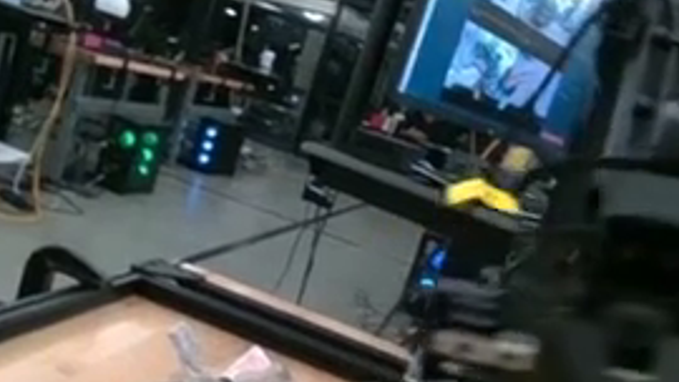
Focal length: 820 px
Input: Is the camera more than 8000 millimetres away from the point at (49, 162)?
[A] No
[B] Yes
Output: A
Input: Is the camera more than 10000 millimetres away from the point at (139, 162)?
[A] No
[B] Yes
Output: A
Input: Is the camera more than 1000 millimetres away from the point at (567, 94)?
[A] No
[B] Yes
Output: B
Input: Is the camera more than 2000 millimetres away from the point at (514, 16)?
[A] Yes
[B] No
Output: B
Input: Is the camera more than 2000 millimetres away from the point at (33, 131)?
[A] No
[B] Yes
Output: B
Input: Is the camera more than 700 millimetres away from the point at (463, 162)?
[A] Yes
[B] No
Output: A
